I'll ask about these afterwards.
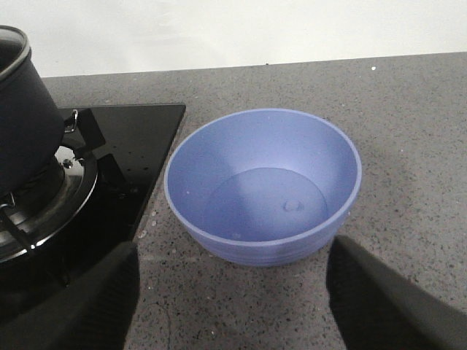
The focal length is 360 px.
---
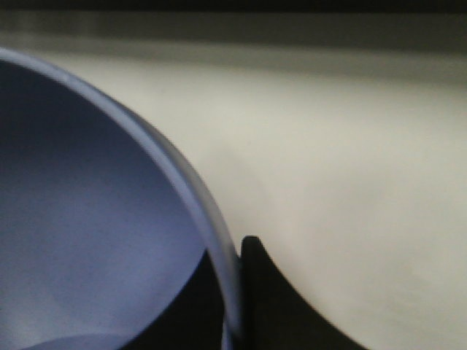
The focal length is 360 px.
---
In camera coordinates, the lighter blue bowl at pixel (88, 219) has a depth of 0.17 metres.
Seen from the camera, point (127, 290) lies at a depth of 0.17 metres.
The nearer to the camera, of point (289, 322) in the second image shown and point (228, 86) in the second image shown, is point (289, 322) in the second image shown.
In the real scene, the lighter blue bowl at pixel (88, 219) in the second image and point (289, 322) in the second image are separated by 0.13 metres, point to point.
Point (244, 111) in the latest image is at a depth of 0.37 metres.
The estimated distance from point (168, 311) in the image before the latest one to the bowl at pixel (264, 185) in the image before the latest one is 0.14 metres.
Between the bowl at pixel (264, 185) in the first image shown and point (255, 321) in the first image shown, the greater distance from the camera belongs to the bowl at pixel (264, 185) in the first image shown.
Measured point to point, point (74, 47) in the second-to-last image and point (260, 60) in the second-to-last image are 0.29 metres apart.
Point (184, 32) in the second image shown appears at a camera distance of 0.37 metres.
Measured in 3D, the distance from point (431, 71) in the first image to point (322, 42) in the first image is 0.15 metres.
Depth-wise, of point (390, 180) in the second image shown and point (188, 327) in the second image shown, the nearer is point (188, 327) in the second image shown.
